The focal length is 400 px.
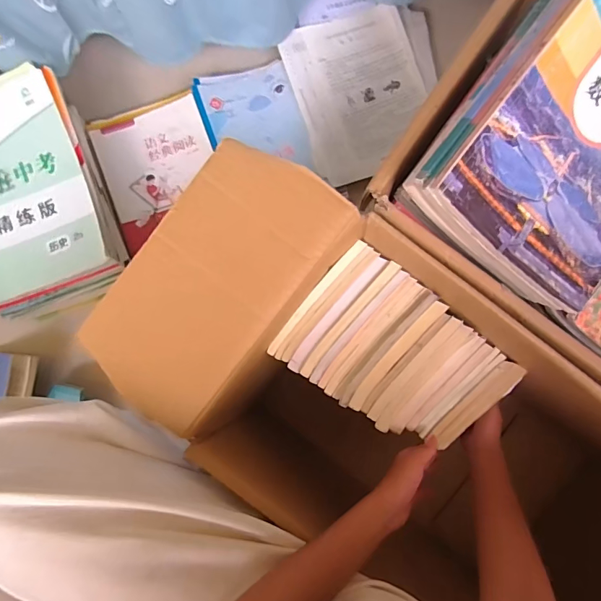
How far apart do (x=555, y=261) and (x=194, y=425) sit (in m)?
0.387

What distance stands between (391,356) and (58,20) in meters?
0.658

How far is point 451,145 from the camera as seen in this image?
377mm

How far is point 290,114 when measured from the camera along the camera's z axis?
74.1cm

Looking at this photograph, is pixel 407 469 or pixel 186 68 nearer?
pixel 407 469

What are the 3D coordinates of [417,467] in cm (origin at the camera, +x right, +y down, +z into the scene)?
(12.8, 18.2, 40.4)

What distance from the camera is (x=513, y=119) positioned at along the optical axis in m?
0.366

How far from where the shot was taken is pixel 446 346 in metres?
0.470

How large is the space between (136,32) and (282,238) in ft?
1.538

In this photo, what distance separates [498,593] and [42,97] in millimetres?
854

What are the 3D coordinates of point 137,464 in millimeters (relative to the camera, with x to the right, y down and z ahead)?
(-154, 159, 382)

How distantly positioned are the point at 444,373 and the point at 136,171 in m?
0.597

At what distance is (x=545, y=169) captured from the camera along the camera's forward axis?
375 millimetres

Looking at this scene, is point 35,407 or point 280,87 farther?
point 280,87

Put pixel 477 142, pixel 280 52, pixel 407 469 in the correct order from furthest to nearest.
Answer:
pixel 280 52
pixel 407 469
pixel 477 142

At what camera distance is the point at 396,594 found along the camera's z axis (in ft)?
1.099

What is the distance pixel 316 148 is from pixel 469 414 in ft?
1.626

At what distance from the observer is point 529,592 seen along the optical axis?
30.9cm

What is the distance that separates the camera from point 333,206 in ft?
1.338

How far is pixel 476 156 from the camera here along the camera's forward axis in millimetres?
362

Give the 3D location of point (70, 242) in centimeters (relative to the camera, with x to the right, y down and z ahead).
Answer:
(-32.6, -7.6, 63.2)

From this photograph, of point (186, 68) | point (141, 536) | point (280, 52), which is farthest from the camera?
point (186, 68)
